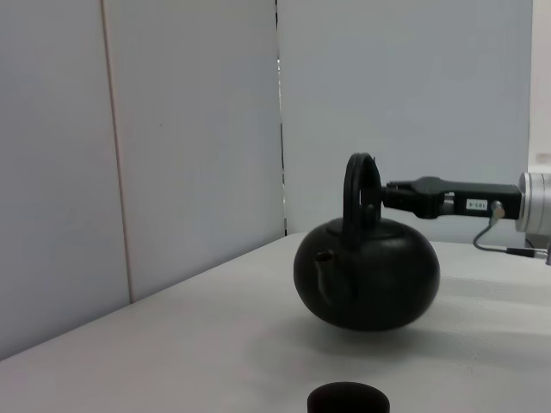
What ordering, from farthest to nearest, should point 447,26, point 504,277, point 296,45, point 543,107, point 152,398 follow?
1. point 543,107
2. point 296,45
3. point 447,26
4. point 504,277
5. point 152,398

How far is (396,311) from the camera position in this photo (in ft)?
1.384

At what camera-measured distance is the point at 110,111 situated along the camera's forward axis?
1.941 feet

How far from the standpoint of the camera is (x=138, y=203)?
63.4cm

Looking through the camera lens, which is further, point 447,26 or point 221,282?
point 447,26

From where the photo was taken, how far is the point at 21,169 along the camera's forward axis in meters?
0.501

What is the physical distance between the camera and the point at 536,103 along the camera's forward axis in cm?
219.7

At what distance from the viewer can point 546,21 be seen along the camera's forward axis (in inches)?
84.28

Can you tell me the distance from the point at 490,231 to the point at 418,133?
0.614 feet

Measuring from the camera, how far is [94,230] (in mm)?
579

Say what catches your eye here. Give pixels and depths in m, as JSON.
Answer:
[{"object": "small black teacup", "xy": [349, 400], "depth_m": 0.338}, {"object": "pale panelled wall", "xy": [173, 129], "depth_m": 0.686}, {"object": "round black teapot", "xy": [369, 275], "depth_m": 0.418}, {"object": "arched handle", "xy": [362, 182], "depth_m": 0.454}]

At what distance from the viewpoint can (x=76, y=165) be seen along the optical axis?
55.4cm

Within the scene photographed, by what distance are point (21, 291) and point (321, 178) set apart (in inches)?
21.76

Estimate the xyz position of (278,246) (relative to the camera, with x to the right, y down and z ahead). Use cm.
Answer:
(1.5, 6.4, 87.9)

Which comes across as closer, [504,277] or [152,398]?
[152,398]

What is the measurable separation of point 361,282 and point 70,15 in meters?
0.397

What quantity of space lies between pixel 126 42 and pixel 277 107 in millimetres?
367

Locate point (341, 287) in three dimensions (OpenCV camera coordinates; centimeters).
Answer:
(5.8, 6.4, 42.1)
